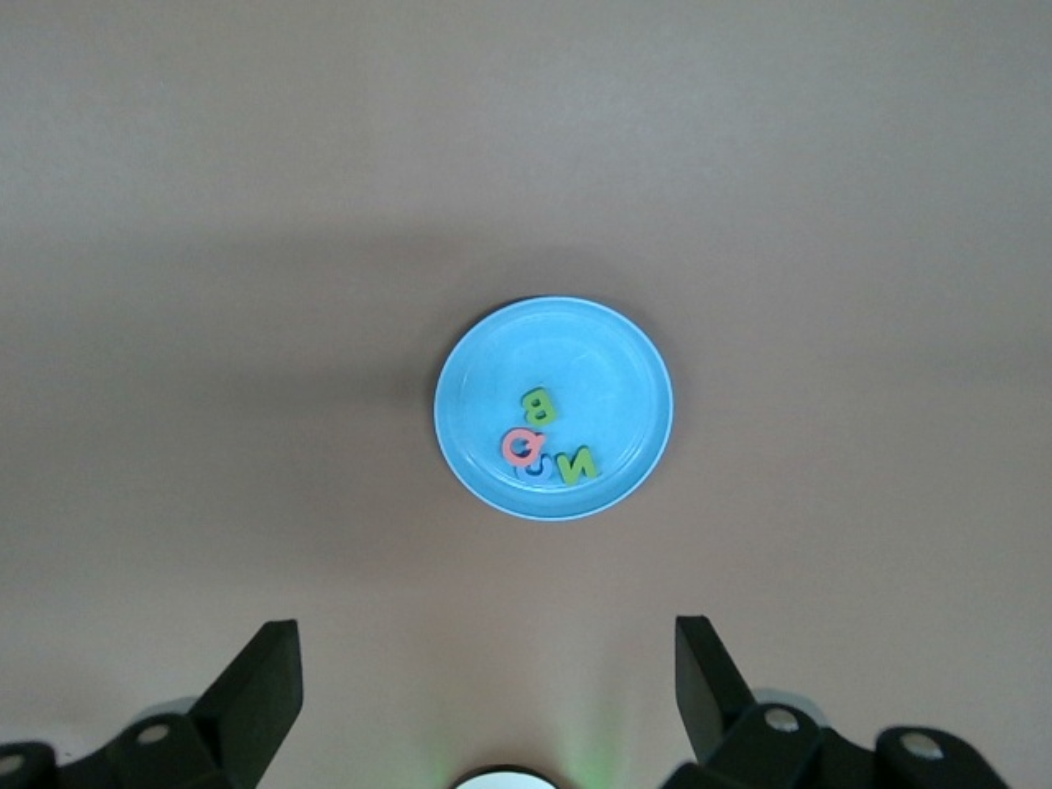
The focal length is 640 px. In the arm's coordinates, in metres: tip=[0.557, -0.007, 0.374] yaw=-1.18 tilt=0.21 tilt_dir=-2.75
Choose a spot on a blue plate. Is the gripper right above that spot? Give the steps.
Blue plate: pixel (609, 378)
Spot straight below the gripper: (510, 323)
Error right in the image ≈ 0.082 m
Error up in the image ≈ -0.051 m
Image right, in the arm's axes = (cos(yaw), sin(yaw)) = (cos(-1.18), sin(-1.18)) = (0.381, -0.925)
Image up, in the arm's axes = (-sin(yaw), cos(yaw)) = (0.925, 0.381)
Move = error right × image right + error up × image up = 0.082 × (0.381, -0.925) + (-0.051) × (0.925, 0.381) = (-0.016, -0.095) m
Goal = tip + move = (0.557, -0.007) + (-0.016, -0.095) = (0.541, -0.102) m
Distance to move = √((-0.016)² + (-0.095)²) = 0.096 m
Lined up (within 0.02 m)? 0.096 ≥ 0.02, so no
